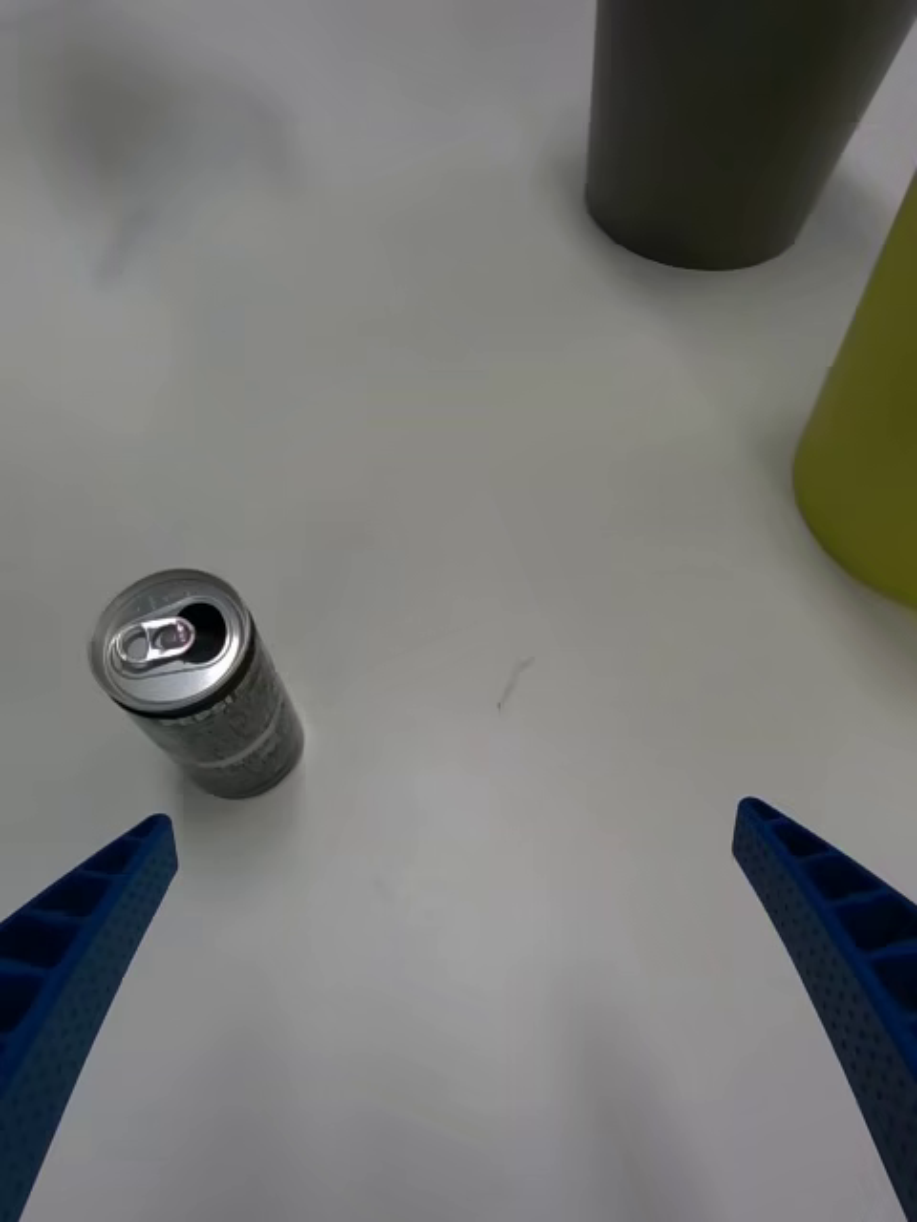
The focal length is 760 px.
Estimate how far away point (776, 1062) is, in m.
0.277
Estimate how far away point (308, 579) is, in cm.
37.5
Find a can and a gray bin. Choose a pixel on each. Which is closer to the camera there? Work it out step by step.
Can: pixel (191, 678), depth ≈ 23.8 cm
Gray bin: pixel (738, 115), depth ≈ 41.1 cm
Depths: 23.8 < 41.1
Closer: can
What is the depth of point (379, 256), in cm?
50.0
